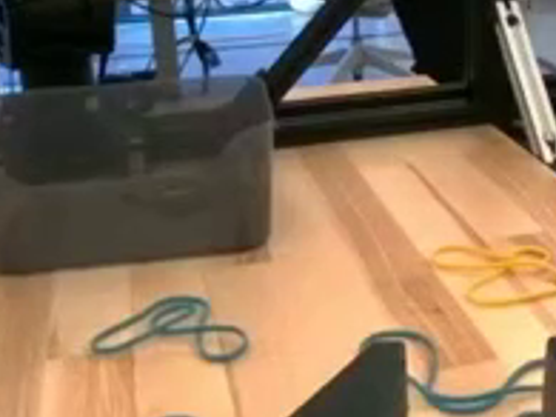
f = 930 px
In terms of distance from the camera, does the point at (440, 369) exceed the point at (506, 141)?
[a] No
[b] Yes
[a]
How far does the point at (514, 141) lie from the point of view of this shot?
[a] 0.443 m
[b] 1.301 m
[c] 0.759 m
[c]
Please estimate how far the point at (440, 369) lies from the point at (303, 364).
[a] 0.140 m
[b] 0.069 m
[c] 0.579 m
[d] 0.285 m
[b]
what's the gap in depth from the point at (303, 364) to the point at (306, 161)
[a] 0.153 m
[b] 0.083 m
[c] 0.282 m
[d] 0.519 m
[c]
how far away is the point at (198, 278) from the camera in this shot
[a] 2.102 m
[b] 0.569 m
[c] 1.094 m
[b]
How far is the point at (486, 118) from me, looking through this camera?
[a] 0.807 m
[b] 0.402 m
[a]
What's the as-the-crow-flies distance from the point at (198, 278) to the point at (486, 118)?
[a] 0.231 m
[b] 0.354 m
[b]
